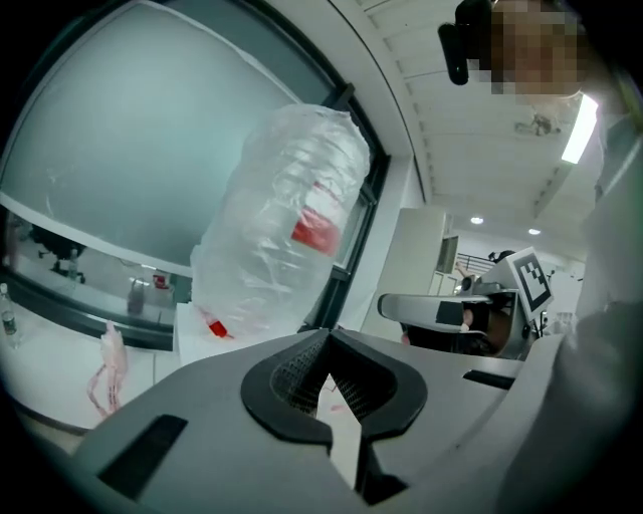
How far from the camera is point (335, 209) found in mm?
250

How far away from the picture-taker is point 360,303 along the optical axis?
1.284 metres

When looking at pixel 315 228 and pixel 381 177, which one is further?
pixel 381 177

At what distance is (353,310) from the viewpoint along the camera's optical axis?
1.298m

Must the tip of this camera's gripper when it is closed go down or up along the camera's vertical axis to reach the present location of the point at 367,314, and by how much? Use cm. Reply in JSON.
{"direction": "down", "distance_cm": 45.8}

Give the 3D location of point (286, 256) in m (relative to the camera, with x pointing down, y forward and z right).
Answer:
(0.002, 0.210, -0.052)

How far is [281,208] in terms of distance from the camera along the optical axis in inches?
7.85

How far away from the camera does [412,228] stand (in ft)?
3.962

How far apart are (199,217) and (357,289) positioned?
4.144 feet

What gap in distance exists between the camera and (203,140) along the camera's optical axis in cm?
49.4

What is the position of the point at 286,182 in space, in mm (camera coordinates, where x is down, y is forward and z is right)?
(-104, 200, -52)

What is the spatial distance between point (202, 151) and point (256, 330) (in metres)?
0.814

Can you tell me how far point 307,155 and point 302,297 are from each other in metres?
0.227

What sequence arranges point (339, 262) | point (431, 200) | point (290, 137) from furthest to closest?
1. point (431, 200)
2. point (339, 262)
3. point (290, 137)

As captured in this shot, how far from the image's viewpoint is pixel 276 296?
0.208 metres

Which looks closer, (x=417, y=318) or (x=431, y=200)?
(x=417, y=318)

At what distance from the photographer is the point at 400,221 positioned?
129.5 cm

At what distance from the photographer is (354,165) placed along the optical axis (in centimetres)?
25.5

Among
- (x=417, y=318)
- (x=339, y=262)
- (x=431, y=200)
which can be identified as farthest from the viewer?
(x=431, y=200)

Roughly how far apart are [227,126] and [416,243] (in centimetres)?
149.1

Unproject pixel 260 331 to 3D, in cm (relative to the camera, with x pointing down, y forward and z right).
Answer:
(12.0, 21.3, -9.8)

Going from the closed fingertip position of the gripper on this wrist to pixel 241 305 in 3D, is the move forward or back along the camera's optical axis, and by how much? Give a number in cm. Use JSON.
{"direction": "forward", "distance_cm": 8.4}

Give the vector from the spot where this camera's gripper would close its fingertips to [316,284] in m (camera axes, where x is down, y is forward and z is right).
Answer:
(-0.001, 0.157, -0.020)

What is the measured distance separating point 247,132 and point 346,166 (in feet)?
2.499

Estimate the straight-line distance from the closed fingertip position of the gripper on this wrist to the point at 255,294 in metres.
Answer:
0.132

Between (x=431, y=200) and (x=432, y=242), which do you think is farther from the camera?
(x=431, y=200)

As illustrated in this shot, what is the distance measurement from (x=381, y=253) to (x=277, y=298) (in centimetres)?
125.4
